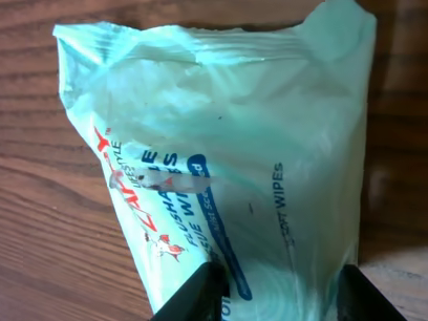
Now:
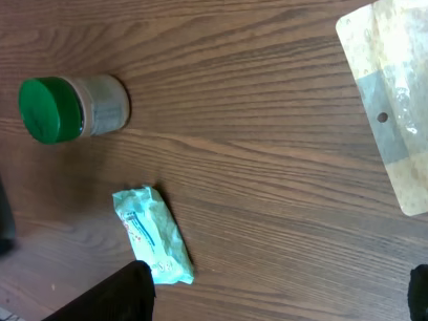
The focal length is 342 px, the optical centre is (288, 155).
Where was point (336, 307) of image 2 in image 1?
out of view
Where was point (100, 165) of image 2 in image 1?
out of view
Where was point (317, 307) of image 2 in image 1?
out of view
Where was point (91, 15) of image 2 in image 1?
out of view
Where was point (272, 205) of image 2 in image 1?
out of view
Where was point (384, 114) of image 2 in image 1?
out of view
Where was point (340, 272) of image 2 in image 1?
out of view
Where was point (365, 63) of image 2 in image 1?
out of view
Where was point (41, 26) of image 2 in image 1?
out of view
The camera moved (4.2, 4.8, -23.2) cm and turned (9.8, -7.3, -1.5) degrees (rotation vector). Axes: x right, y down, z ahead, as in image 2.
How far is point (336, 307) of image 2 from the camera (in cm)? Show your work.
Match in image 1: out of view, so can't triangulate
Depth ≈ 33.9 cm
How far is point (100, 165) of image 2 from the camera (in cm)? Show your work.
Match in image 1: out of view, so can't triangulate
Depth ≈ 45.0 cm
